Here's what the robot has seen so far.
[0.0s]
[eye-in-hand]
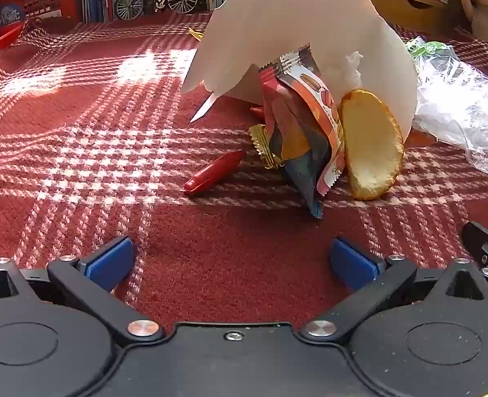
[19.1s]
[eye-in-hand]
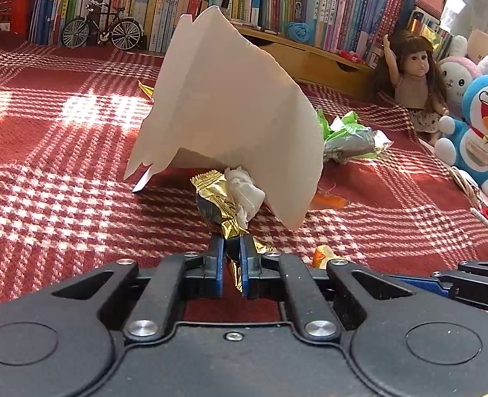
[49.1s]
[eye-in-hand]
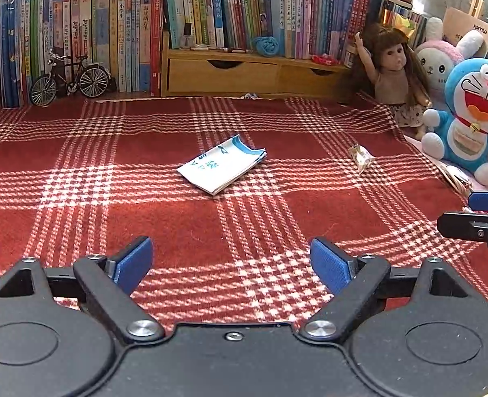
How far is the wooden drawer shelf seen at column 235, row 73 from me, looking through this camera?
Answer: Roughly 59.5 cm.
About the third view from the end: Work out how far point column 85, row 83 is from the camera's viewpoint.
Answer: Roughly 27.6 cm.
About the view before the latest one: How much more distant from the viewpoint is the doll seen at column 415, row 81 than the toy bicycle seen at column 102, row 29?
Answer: Roughly 8.5 cm.
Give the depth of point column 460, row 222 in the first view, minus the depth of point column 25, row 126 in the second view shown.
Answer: -8.8 cm.
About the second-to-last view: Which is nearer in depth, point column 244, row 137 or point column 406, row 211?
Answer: Point column 244, row 137.
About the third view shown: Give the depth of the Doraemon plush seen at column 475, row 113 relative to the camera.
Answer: Roughly 45.2 cm.
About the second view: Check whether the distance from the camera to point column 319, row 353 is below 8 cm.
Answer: Yes.
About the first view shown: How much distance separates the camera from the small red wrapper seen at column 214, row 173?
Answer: Roughly 17.7 cm.
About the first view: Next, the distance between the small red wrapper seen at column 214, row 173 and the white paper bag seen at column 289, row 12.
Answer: Roughly 11.0 cm.
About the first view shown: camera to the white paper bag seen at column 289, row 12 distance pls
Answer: Roughly 16.0 cm.
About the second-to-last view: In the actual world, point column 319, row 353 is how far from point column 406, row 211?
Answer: Roughly 33.4 cm.
